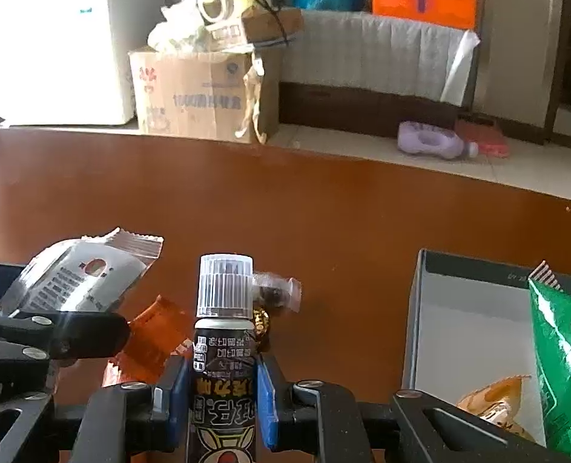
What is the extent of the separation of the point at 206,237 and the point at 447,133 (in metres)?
1.560

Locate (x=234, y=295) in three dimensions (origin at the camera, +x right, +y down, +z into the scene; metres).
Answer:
(-0.014, 0.018, 0.127)

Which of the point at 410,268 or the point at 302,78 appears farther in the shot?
the point at 302,78

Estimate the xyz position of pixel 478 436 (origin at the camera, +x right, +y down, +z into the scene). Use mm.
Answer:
(36, 37, 71)

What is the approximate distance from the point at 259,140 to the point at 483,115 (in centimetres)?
119.6

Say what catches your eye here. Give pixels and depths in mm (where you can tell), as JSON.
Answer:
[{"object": "white fridge", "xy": [69, 35], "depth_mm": 1691}, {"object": "open grey box", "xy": [425, 314]}, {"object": "small dark bottle", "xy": [223, 386], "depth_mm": 115}, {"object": "orange packet", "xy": [156, 337], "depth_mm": 221}, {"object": "small orange-yellow packet", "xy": [495, 401], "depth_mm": 161}]

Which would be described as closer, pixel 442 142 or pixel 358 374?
pixel 358 374

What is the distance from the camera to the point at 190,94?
1558 mm

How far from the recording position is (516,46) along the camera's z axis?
1.843m

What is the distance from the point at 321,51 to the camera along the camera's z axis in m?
1.724

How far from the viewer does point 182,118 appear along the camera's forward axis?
161.5cm

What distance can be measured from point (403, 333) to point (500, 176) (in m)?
1.586

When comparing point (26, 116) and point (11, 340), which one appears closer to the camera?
point (11, 340)

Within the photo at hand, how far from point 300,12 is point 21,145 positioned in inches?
52.22

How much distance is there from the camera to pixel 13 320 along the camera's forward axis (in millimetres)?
130

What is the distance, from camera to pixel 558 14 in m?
1.685

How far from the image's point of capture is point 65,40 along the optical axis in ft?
5.599

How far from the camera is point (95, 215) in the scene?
1.228ft
